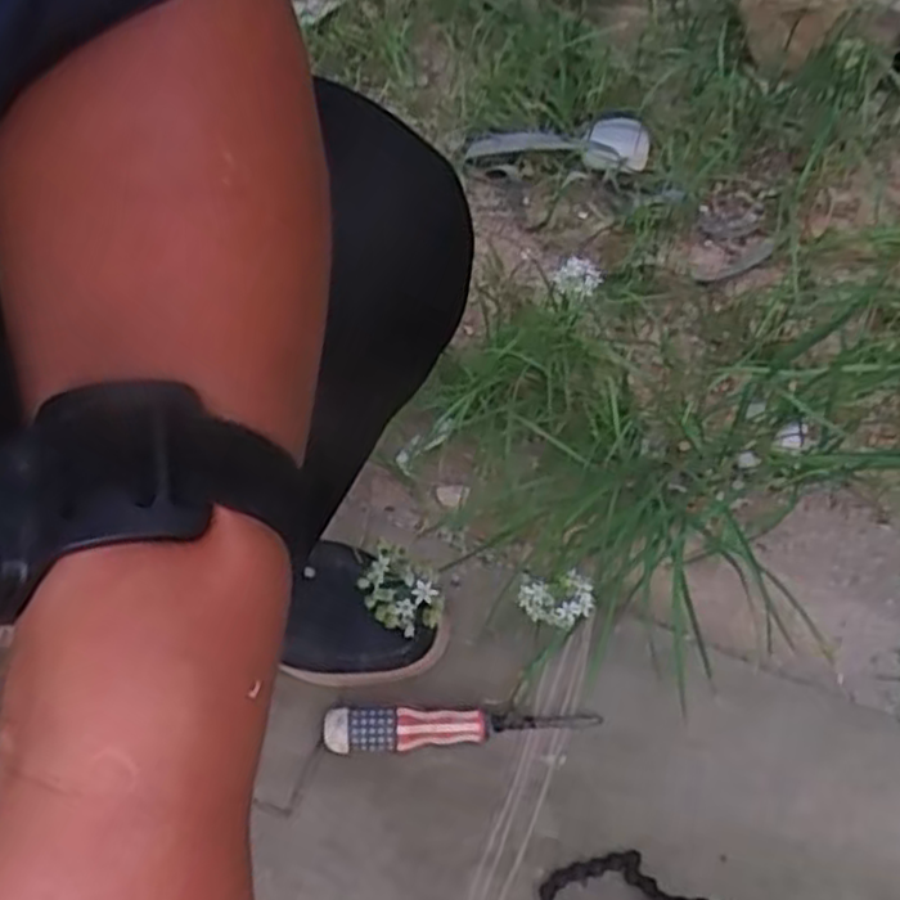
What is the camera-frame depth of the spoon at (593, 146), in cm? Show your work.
Edges: (469, 143), (649, 151)
Actual span parallel to the image plane ~ 17.6 cm
Span in the image = sqrt((649 - 469)**2 + (151 - 143)**2) = 180 px
Focal length ~ 920 px
Depth = focal length * actual span / span in the image = 920 * 17.6 / 180 = 90.0 cm
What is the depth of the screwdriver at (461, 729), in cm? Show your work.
Edges: (322, 722), (602, 722)
Actual span parallel to the image plane ~ 19.4 cm
Span in the image = 602 - 322 = 280 px
Depth = focal length * actual span / span in the image = 920 * 19.4 / 280 = 63.7 cm
